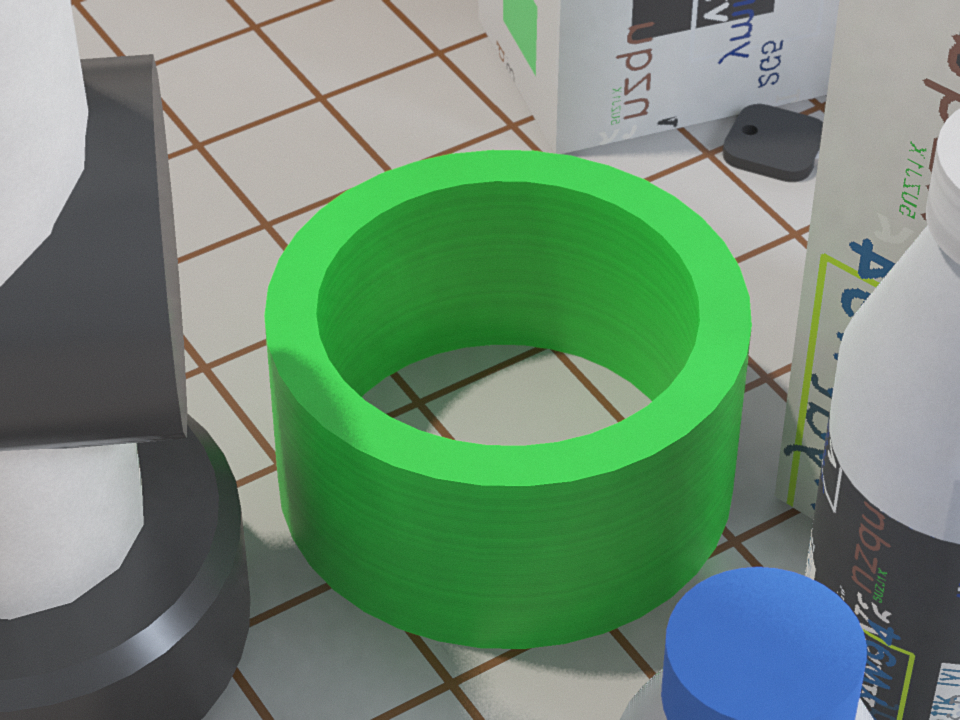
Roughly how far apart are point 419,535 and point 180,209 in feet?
0.475

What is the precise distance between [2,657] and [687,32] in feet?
0.767

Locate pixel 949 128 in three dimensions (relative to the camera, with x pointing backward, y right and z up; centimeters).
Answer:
(-36.2, 7.0, 3.5)

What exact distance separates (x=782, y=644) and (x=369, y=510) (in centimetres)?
12.2

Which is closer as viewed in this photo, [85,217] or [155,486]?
[85,217]

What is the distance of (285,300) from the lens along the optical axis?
1.581ft

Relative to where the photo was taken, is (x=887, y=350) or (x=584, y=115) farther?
(x=584, y=115)

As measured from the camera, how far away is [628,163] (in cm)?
58.6

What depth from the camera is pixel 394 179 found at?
1.667 ft

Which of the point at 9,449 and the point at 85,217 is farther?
the point at 9,449

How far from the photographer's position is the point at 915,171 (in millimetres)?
429

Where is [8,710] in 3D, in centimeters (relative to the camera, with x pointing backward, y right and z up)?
(-43.1, -8.4, -6.2)

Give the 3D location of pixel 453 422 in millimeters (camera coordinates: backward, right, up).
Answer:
(-525, -6, -14)

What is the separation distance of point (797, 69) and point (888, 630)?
0.223 m

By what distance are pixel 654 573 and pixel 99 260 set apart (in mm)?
147

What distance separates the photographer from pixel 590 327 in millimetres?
531

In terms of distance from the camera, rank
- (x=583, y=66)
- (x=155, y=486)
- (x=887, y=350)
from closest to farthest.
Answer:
(x=887, y=350) → (x=155, y=486) → (x=583, y=66)

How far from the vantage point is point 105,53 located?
2.022 feet

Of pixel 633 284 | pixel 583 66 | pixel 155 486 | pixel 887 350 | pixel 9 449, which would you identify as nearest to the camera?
pixel 887 350

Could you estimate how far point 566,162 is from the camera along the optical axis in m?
0.512

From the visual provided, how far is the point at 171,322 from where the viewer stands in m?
0.394

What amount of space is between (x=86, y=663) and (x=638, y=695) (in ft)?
0.350

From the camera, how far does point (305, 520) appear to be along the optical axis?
1.597ft
